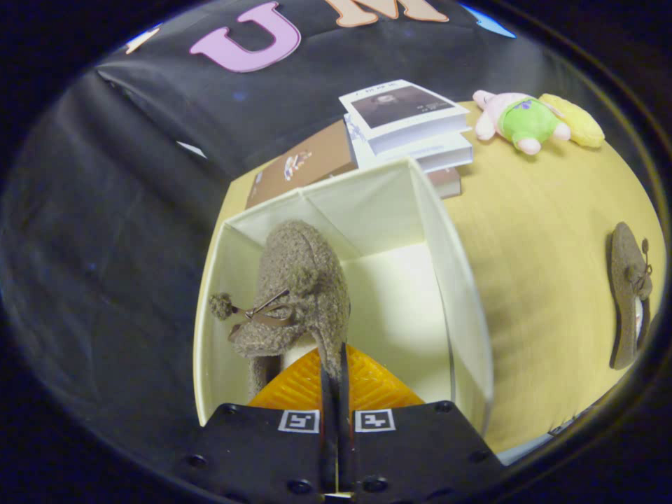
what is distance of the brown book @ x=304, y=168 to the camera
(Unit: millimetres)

390 mm.

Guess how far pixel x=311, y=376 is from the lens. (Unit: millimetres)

101 mm.

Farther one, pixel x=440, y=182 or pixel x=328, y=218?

Pixel x=440, y=182.

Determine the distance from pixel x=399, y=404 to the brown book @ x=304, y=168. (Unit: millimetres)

411 mm.

